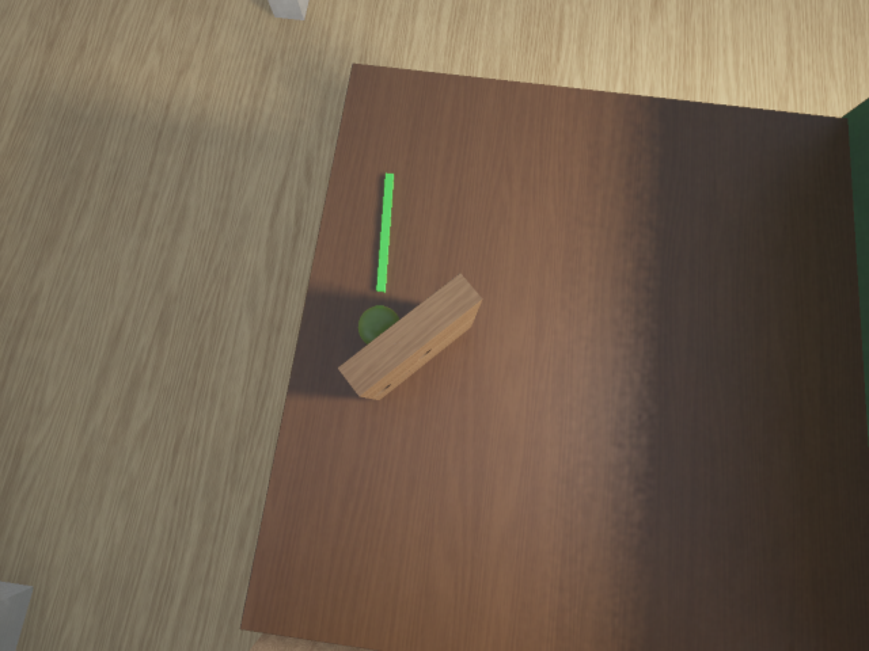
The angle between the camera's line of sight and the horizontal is 79 degrees.
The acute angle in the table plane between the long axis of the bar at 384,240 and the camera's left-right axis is 87 degrees.
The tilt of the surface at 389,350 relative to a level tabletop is 0 degrees.
